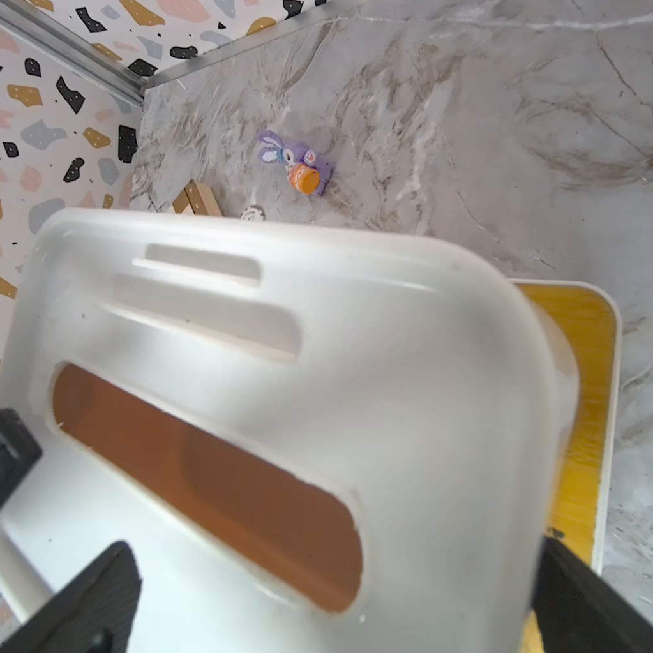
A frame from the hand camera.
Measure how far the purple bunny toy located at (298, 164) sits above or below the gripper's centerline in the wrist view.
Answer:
up 2.6 centimeters
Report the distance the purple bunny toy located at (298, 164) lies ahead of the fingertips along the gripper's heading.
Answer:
38.3 centimeters
